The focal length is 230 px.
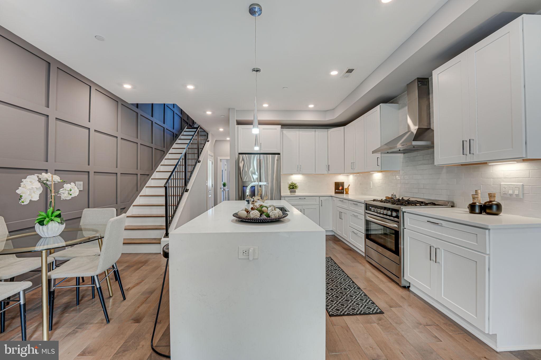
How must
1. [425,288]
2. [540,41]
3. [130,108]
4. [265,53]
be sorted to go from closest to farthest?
[540,41], [425,288], [265,53], [130,108]

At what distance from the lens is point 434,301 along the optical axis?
2.30 m

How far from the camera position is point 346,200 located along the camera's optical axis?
4.38m

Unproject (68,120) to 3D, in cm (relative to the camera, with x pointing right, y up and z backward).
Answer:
(-281, 83, -325)

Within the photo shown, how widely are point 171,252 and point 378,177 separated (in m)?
3.97

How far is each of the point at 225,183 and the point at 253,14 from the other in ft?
25.5

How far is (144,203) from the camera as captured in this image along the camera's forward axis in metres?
5.02

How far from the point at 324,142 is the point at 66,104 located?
4.64 m

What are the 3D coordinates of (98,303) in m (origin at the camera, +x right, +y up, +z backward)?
(-1.78, -1.28, -2.42)

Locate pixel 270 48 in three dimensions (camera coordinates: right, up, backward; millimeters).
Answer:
(2, 1513, -2684)

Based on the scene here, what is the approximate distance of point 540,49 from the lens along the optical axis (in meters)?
1.68

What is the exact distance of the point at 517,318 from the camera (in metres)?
1.71

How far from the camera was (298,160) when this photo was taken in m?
5.37

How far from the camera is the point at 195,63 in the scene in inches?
119

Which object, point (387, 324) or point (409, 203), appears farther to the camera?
point (409, 203)

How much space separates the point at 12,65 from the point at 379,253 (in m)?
4.87

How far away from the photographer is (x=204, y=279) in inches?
60.3

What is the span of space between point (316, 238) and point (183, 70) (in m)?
2.94

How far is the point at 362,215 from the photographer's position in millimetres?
3732

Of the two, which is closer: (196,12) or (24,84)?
(196,12)

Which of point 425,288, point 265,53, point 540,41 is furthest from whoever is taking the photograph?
point 265,53

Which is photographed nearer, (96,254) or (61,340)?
(61,340)

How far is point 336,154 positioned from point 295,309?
4144 millimetres
